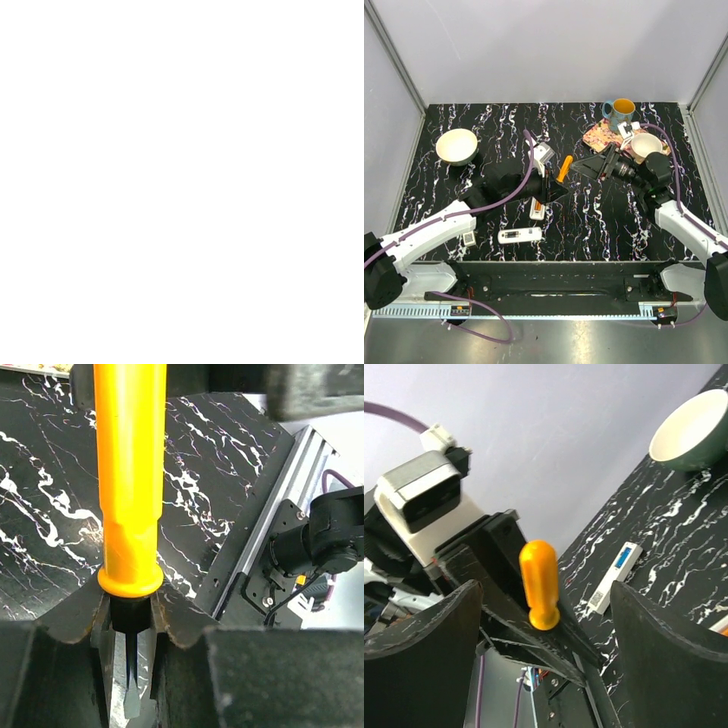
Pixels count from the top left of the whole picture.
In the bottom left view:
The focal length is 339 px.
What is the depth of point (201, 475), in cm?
49.8
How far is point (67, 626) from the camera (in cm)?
7.6
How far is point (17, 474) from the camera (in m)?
0.379
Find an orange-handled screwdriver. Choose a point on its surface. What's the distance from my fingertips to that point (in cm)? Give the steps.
Where the fingertips would meet: pixel (130, 567), depth ~ 14.9 cm
Orange-handled screwdriver: pixel (130, 451), depth ~ 7.7 cm
Forward = object depth - fingertip depth = 7.7 - 14.9 = -7.2 cm
Right of the fingertips ~ 0.1 cm
Down from the fingertips ~ -3.6 cm
Straight-line distance = sqrt(forward**2 + right**2 + down**2) = sqrt((-7.2)**2 + 0.1**2 + (-3.6)**2) = 8.1 cm
